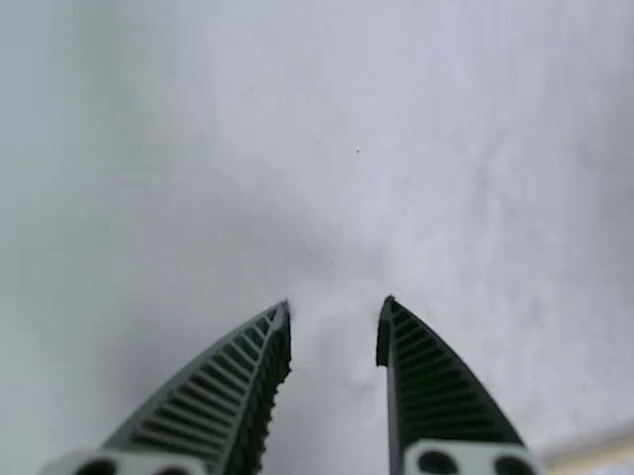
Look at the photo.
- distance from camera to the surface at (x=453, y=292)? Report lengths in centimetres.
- 15.2 cm
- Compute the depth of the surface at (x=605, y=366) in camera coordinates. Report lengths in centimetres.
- 14.2 cm
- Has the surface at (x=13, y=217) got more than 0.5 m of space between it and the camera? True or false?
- False
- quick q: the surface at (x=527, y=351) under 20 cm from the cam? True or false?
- True
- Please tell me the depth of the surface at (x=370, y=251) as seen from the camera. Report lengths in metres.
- 0.157 m
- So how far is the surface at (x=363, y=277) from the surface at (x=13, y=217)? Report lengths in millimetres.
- 158 mm
